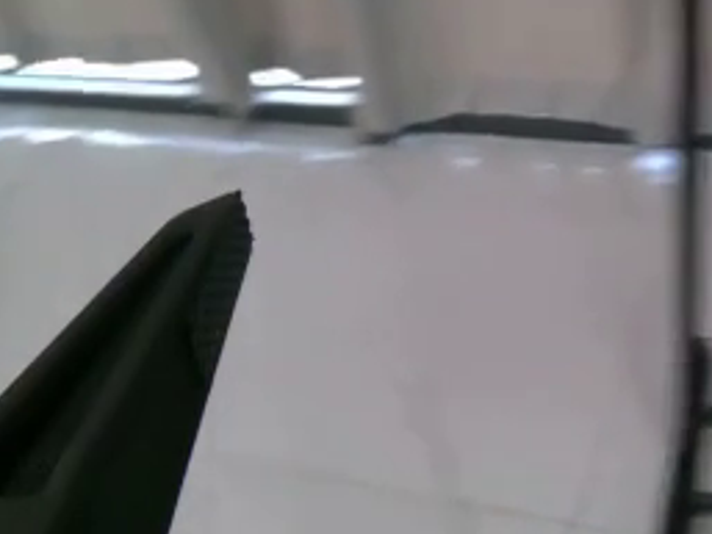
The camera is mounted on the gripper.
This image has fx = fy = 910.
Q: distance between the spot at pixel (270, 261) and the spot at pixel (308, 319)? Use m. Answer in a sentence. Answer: The spot at pixel (270, 261) and the spot at pixel (308, 319) are 0.178 m apart.
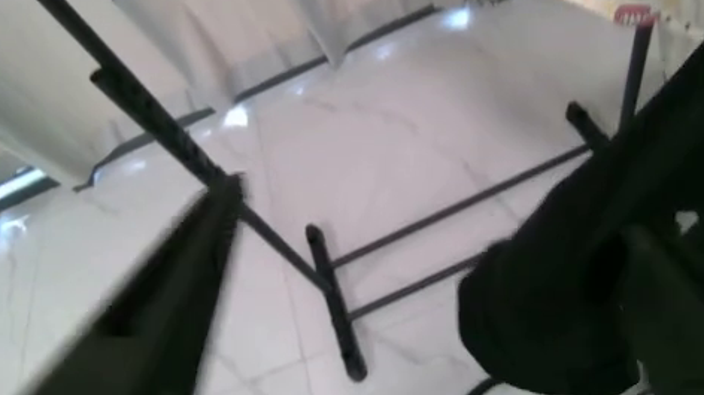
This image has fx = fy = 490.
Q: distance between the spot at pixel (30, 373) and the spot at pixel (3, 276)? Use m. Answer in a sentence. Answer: The spot at pixel (30, 373) and the spot at pixel (3, 276) are 0.394 m apart.
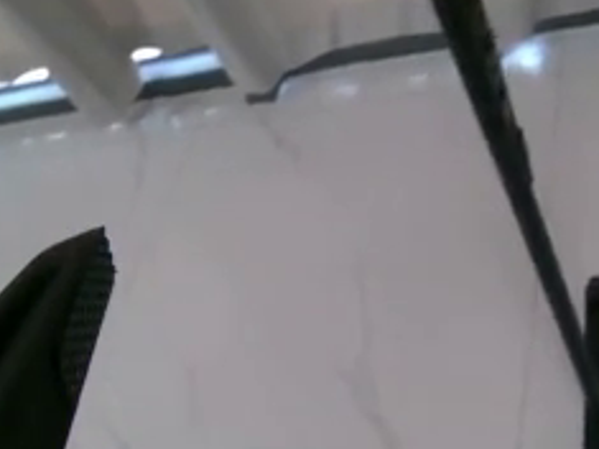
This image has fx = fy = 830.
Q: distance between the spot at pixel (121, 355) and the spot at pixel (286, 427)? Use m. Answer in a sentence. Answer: The spot at pixel (121, 355) and the spot at pixel (286, 427) are 0.397 m apart.
